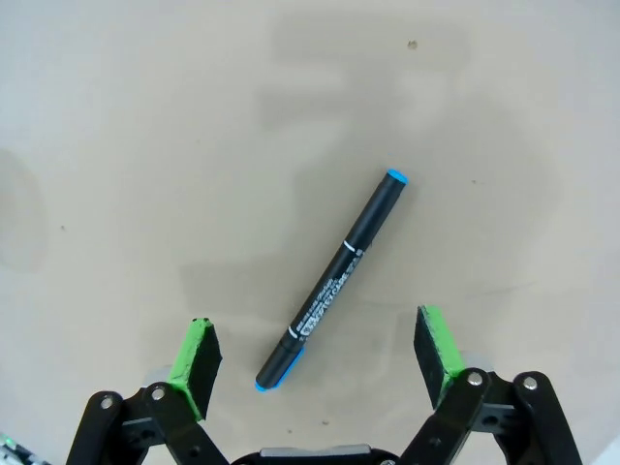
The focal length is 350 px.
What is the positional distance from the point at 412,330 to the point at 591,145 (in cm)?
11.5

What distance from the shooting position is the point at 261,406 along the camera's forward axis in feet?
0.621

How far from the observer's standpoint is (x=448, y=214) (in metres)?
0.132

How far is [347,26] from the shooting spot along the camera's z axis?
0.119m

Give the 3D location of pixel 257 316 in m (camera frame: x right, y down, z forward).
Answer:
(-0.023, 0.036, 0.169)

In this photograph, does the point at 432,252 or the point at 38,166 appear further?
the point at 38,166

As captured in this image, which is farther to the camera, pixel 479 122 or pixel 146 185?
pixel 146 185

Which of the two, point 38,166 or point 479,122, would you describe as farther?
point 38,166

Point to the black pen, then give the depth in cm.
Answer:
(333, 280), 14.8 cm

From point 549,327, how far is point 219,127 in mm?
175

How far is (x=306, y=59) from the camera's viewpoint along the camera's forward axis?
12.7 cm

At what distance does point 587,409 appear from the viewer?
13.9 centimetres

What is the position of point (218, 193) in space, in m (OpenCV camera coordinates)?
(-0.039, -0.022, 0.154)

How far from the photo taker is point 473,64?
0.112 m

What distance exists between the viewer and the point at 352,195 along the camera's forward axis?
140 millimetres

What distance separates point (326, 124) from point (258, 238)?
0.190 ft

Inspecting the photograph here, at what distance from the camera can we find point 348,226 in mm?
144

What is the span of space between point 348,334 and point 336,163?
78 mm
